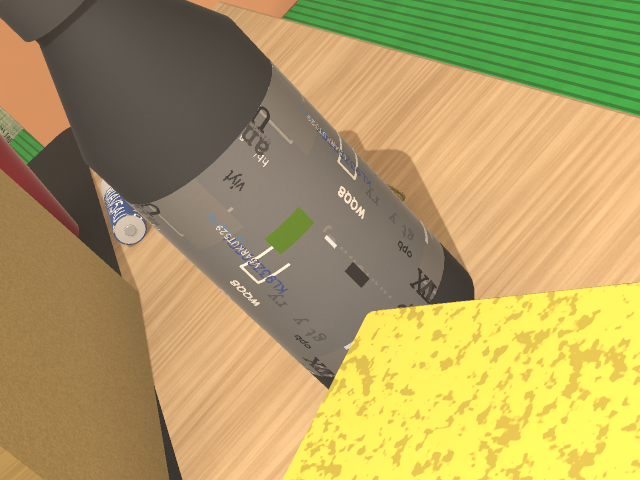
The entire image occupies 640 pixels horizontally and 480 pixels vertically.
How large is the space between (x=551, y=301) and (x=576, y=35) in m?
1.688

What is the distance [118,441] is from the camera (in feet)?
1.437

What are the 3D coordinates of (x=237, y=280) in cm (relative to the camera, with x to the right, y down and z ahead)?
(-2.2, 1.1, 37.8)

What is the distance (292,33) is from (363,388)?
0.318 m

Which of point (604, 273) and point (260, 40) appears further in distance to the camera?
point (260, 40)

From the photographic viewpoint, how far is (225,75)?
1.157ft

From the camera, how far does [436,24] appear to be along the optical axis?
2275mm

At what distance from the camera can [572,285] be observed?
0.381 meters

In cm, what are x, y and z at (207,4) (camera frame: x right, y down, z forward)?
(-21.4, -44.8, 268.0)

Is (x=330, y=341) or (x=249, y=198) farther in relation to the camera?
(x=330, y=341)

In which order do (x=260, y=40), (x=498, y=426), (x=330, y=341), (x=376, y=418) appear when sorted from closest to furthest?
(x=498, y=426), (x=376, y=418), (x=330, y=341), (x=260, y=40)

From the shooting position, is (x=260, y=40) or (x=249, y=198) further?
(x=260, y=40)

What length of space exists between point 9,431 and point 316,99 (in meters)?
0.235

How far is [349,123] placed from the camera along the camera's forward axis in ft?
1.763

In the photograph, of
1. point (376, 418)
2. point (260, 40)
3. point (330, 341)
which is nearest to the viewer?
point (376, 418)

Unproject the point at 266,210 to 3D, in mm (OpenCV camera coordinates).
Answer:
(-14, -8, 364)

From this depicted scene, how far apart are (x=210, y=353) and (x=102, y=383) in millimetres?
44

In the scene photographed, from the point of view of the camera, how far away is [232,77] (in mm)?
354

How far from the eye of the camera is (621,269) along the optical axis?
37.1 centimetres

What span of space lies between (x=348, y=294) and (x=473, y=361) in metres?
0.062

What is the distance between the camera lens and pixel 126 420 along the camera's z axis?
45.5cm

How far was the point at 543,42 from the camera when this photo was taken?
2004 millimetres

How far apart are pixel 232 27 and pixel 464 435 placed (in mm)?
124
